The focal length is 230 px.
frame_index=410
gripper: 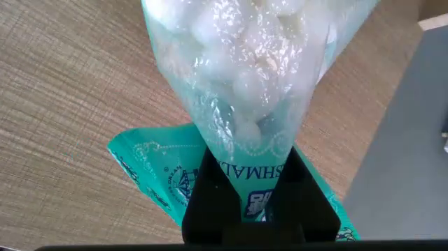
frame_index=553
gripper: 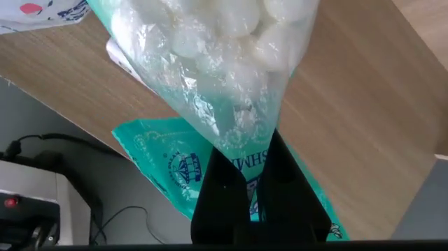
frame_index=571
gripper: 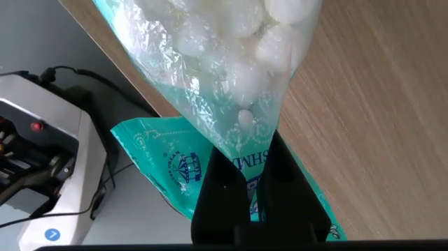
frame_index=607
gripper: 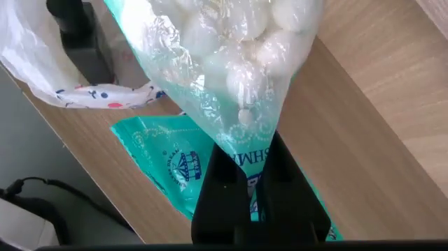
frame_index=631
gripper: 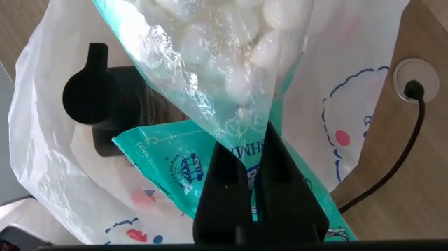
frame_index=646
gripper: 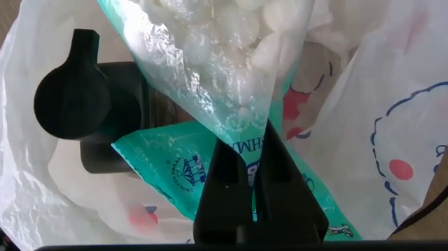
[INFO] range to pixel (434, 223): 0.238 metres
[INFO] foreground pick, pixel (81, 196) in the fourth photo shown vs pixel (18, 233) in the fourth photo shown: pixel (18, 233) in the fourth photo shown
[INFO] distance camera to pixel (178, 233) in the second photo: 1.010 metres
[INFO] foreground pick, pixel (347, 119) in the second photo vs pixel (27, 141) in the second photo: pixel (347, 119) in the second photo
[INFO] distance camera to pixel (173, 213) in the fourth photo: 0.339 metres
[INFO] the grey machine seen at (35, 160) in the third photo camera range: 0.797 metres
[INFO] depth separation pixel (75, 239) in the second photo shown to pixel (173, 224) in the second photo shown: 0.236 metres
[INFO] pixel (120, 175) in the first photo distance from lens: 0.167 metres
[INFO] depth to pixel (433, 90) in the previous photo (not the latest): 0.301 metres
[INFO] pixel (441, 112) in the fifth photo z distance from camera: 0.302 metres
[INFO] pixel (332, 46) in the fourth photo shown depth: 0.419 metres
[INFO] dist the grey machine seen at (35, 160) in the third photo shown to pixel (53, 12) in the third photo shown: 0.534 metres
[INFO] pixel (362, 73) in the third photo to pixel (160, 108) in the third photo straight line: 0.262 metres
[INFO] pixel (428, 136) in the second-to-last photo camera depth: 0.296 metres
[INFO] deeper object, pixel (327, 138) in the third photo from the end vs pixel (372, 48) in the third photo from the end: pixel (327, 138) in the third photo from the end
